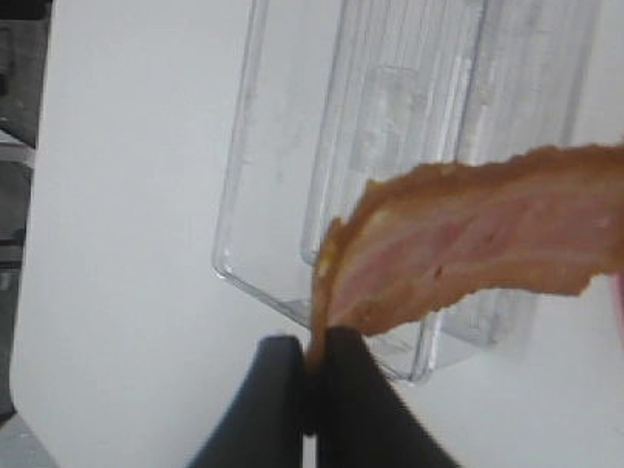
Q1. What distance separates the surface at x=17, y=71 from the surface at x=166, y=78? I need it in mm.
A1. Close to 2045 mm.

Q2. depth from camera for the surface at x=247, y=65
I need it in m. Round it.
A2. It's about 0.35 m away.

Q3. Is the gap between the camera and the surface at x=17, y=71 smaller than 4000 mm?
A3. yep

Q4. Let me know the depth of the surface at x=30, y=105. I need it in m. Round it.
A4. It's 2.26 m away.

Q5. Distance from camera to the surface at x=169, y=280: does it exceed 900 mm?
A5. nope

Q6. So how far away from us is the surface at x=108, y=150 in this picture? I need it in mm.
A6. The camera is 544 mm from the surface at x=108, y=150.

